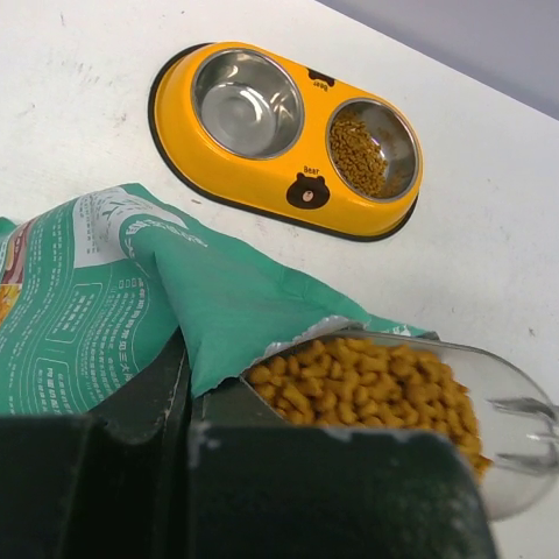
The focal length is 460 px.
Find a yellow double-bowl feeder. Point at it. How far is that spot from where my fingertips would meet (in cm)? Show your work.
Where the fingertips would meet: pixel (199, 337), depth ≈ 14.9 cm
Yellow double-bowl feeder: pixel (242, 117), depth ≈ 55.8 cm
Forward = object depth − fingertip depth = 55.8 − 14.9 = 40.9 cm
Right of the fingertips ≈ 3.9 cm
Down from the fingertips ≈ -22.2 cm
Total distance = √(forward² + right² + down²) = √(40.9² + 3.9² + (-22.2)²) = 46.7 cm
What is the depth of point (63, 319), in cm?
16.7
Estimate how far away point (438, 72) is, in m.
0.695
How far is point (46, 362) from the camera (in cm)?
16.5
